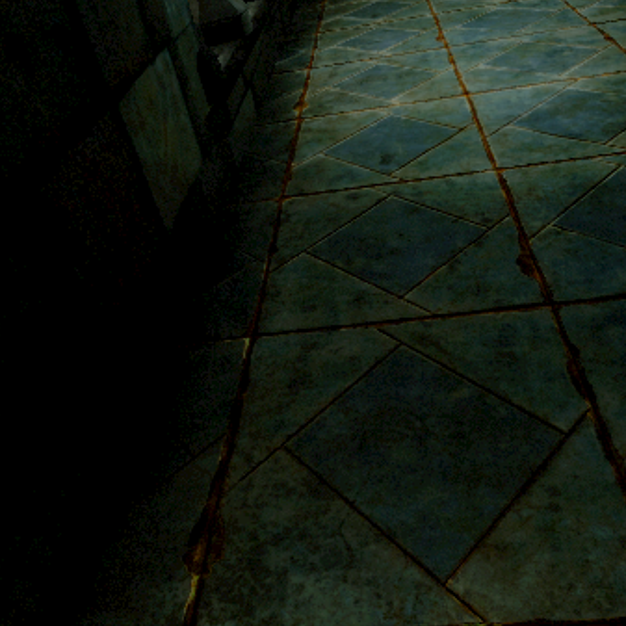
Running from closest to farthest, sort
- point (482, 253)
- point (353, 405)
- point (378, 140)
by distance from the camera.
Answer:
point (353, 405) → point (482, 253) → point (378, 140)

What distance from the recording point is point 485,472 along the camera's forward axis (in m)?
1.26

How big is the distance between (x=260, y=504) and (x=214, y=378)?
0.46m

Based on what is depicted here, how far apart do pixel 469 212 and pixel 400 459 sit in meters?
1.10

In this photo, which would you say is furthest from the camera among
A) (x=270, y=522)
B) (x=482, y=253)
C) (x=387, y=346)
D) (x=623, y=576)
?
(x=482, y=253)

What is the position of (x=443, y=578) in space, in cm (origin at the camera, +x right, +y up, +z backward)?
(25, -50, -110)

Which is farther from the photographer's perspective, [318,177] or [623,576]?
[318,177]

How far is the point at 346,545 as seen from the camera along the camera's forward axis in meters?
1.19

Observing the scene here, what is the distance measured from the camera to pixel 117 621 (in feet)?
3.83

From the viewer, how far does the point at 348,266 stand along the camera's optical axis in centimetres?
198

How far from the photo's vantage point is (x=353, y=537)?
1203 mm

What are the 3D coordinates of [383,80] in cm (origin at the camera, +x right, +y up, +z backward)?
(41, 132, -338)

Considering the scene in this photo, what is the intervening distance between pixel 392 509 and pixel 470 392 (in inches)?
14.7

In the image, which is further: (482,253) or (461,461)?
(482,253)

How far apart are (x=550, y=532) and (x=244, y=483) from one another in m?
0.66

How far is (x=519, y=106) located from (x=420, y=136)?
509mm

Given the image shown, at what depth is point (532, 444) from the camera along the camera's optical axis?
129 centimetres

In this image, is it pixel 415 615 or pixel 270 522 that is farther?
pixel 270 522

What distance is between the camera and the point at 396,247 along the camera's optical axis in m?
2.01

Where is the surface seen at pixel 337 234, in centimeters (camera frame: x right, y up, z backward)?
(9, 28, -215)

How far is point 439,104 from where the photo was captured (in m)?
2.95

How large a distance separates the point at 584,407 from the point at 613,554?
363mm

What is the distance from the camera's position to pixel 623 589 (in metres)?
1.02
